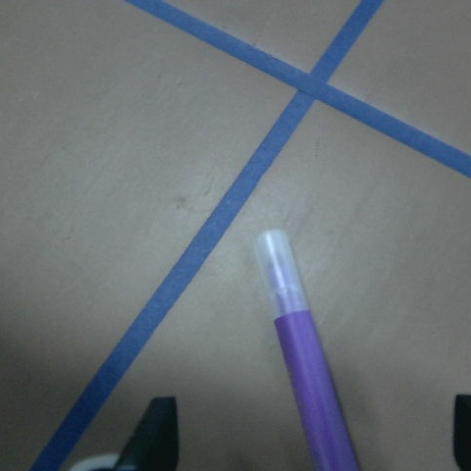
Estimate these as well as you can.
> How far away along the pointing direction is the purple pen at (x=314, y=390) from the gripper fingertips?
0.013 meters
